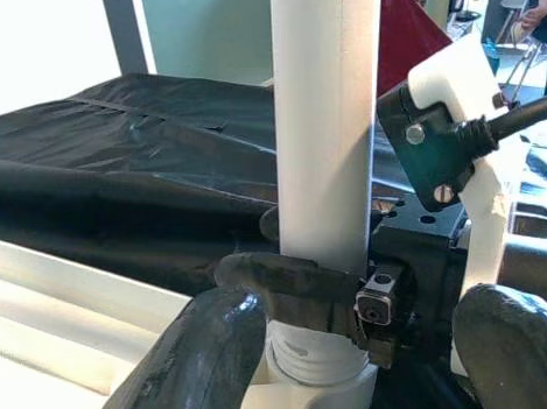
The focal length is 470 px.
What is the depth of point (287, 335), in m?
0.204
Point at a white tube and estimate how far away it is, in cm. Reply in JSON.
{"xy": [324, 26], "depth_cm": 14.2}
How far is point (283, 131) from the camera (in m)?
0.165
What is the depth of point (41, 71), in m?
0.764
